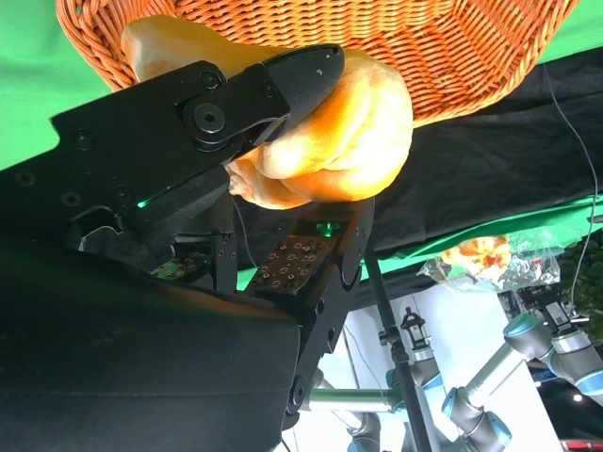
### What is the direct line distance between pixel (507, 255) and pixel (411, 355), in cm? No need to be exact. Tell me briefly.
The distance of pixel (507, 255) from pixel (411, 355) is about 75 centimetres.

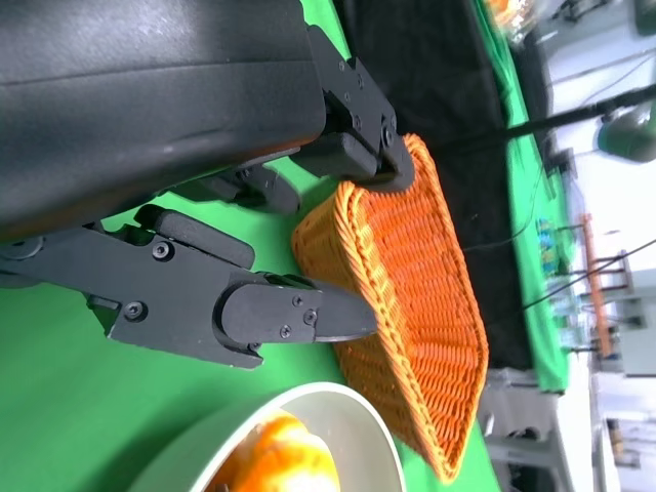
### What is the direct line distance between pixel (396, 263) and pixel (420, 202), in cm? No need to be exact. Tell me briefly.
The distance of pixel (396, 263) from pixel (420, 202) is about 8 centimetres.

